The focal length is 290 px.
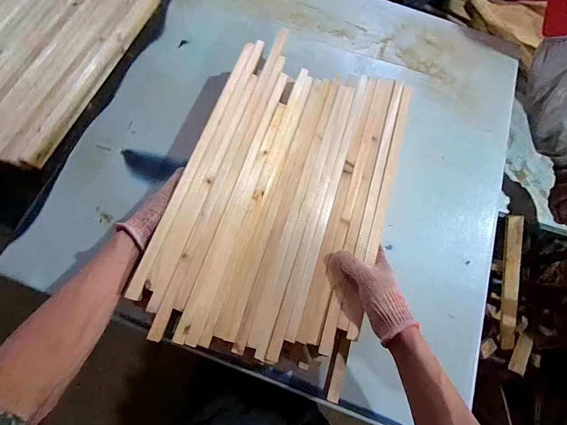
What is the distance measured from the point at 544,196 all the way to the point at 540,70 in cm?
36.0

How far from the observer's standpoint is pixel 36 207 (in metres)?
0.525

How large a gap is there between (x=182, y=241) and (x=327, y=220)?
0.747ft

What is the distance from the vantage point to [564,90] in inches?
26.21

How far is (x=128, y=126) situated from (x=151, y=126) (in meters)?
0.043

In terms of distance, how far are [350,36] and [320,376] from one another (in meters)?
0.735

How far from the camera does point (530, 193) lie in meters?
0.855

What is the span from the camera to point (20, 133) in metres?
0.537

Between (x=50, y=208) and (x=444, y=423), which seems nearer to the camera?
(x=444, y=423)

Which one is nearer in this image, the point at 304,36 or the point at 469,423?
the point at 469,423

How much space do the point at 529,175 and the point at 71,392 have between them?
1.750 meters

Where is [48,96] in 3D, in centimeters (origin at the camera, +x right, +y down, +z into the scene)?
(-46.3, -22.8, 56.3)

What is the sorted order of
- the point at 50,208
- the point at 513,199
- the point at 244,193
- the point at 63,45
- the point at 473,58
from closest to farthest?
the point at 244,193 < the point at 50,208 < the point at 63,45 < the point at 473,58 < the point at 513,199

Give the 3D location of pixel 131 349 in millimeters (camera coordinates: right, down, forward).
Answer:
(-632, 570, 1192)

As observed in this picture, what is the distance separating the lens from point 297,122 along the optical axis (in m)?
0.519

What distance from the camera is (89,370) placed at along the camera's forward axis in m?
1.115

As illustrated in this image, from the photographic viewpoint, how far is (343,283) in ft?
1.385

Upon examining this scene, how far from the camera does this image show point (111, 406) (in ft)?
3.663

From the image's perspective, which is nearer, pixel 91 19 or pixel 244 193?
pixel 244 193

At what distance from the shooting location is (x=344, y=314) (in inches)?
16.22

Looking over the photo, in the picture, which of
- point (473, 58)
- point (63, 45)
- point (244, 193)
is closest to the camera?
point (244, 193)

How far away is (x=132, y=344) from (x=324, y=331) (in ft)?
3.673

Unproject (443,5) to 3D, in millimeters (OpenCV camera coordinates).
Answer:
(546, -704, 974)
